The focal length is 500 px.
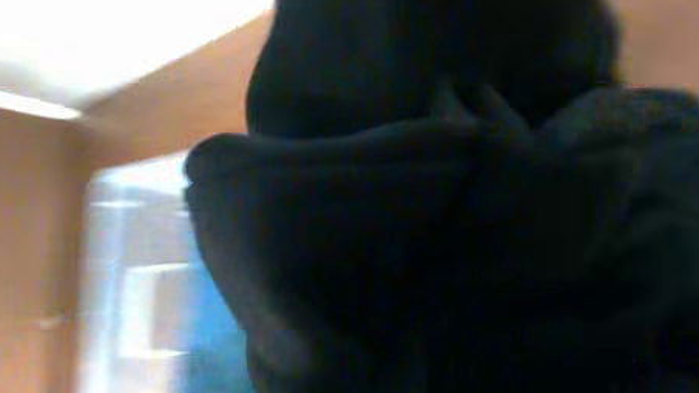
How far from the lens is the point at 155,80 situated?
0.735 metres

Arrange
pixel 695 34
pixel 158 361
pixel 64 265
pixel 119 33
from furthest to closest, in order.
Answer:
pixel 64 265 > pixel 119 33 > pixel 158 361 > pixel 695 34

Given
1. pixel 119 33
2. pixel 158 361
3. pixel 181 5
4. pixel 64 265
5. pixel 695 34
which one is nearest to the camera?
pixel 695 34

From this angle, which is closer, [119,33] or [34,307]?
[119,33]

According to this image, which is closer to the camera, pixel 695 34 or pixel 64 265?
pixel 695 34

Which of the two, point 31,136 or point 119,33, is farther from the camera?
point 31,136

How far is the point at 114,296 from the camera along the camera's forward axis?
482 millimetres

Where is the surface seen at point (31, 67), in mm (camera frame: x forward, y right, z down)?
(773, -502, -205)

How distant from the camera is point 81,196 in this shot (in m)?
0.894

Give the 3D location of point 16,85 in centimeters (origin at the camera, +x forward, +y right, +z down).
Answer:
(85.6, -58.5, -19.5)

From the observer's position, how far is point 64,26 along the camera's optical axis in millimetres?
648

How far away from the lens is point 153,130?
71.8 cm

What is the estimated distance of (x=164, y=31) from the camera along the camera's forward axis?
0.663m

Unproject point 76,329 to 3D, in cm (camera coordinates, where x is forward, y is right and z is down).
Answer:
(84.6, -47.7, 23.1)

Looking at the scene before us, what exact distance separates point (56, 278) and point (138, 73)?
45.4cm

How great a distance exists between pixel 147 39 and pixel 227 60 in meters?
0.164

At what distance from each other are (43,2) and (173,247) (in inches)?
13.75

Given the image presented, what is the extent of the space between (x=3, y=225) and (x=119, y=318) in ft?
2.064

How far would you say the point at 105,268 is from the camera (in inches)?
18.92

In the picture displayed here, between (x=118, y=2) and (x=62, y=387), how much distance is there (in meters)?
0.681

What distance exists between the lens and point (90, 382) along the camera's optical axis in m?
0.465

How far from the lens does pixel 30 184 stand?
97.2 centimetres

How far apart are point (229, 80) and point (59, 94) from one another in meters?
0.496
